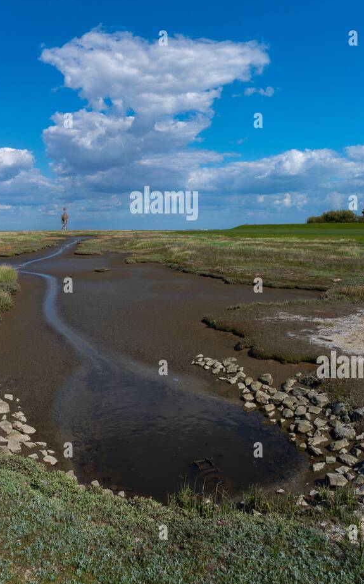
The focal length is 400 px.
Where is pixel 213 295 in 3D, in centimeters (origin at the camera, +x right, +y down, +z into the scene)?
(234, 18, 3063)

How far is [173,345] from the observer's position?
19.4 meters

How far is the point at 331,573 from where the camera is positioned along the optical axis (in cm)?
582

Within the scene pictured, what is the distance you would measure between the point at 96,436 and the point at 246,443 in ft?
13.1

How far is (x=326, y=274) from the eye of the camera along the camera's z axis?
3811cm

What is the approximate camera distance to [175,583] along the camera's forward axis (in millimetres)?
5538

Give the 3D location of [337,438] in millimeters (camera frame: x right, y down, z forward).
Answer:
(3878, 3614, 10954)

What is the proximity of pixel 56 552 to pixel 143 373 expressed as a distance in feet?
33.4

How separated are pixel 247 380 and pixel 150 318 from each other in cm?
1008

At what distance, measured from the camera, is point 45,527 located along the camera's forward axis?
21.5 ft

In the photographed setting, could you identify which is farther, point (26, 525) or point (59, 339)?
point (59, 339)

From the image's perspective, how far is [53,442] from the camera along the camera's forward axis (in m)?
11.1

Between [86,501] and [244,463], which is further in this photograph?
[244,463]

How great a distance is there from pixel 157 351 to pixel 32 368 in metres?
5.42

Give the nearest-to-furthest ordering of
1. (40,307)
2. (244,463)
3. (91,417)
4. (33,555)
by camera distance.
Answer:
(33,555)
(244,463)
(91,417)
(40,307)

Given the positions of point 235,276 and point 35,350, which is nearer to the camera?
point 35,350

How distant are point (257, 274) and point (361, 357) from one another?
24.3 m

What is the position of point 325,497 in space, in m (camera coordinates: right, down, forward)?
(2.62, 3.71, 8.15)

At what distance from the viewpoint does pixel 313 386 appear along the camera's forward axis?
542 inches

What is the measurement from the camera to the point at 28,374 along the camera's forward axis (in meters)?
15.7

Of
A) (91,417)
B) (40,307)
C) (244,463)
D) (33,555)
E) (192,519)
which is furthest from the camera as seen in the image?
(40,307)

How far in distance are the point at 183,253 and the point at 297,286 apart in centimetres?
2555

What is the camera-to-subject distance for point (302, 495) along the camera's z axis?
867 cm
